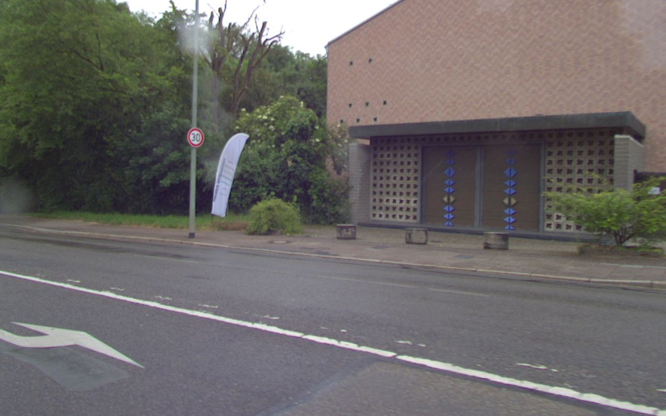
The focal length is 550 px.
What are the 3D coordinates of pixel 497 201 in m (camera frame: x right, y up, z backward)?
(5.87, 0.27, -20.82)

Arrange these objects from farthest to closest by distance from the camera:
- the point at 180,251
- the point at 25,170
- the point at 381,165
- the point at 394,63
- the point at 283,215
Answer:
1. the point at 25,170
2. the point at 394,63
3. the point at 381,165
4. the point at 283,215
5. the point at 180,251

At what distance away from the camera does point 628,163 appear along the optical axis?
1749 cm

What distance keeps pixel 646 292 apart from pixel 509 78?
15922 mm

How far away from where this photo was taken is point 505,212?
20720 millimetres

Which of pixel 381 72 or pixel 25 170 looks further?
pixel 25 170

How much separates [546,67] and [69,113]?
67.0 ft

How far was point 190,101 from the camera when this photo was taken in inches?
1092

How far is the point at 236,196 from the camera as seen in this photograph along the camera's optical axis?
22976 millimetres

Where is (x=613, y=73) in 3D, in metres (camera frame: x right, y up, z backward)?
(10.47, 4.97, -21.95)

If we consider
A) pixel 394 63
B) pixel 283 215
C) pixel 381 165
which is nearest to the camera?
pixel 283 215

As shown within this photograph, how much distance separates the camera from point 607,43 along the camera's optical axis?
2204 cm

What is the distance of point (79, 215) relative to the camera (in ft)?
88.4

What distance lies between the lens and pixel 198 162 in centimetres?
2533

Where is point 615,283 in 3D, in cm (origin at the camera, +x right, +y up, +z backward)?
(484, -125, -1027)

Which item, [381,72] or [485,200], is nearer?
[485,200]

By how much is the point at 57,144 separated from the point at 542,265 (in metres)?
24.0

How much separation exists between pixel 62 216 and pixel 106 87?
8408 mm

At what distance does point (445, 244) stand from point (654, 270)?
588cm

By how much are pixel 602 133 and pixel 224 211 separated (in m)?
13.2

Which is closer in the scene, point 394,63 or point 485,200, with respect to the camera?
point 485,200

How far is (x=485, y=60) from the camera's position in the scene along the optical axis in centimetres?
2438

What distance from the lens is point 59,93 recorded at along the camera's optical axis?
936 inches
